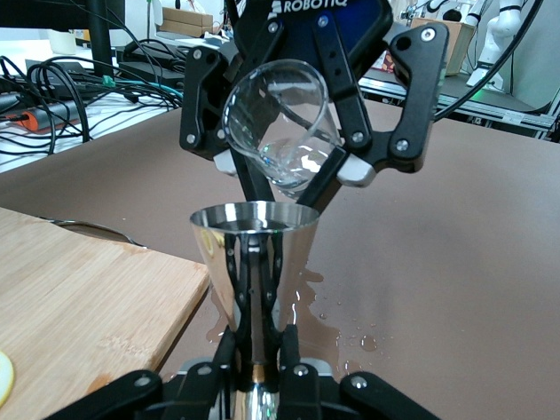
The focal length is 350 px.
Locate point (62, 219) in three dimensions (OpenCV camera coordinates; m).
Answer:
(-0.214, 0.010, 0.338)

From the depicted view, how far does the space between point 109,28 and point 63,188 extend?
1.871 ft

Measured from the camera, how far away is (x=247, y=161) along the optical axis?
0.20 meters

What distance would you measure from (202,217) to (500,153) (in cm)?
94.5

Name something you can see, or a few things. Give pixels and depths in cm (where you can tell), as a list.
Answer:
- small puddle [350, 339]: 26.8 cm
- beaker [280, 131]

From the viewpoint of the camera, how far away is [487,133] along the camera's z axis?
105.0cm

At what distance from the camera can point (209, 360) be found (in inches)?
5.13

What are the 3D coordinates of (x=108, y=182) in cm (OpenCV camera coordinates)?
(-20.9, -3.3, 41.9)

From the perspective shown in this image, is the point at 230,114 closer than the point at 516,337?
Yes

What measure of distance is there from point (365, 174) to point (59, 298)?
8.63 inches

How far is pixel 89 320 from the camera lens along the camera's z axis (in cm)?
22.4

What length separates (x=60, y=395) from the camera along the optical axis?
18.1 centimetres

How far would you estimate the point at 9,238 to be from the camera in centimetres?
28.1

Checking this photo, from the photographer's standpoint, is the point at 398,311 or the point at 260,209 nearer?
the point at 260,209

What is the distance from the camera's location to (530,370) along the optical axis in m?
0.27

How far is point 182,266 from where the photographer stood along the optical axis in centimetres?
28.2

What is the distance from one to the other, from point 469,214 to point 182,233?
16.21 inches
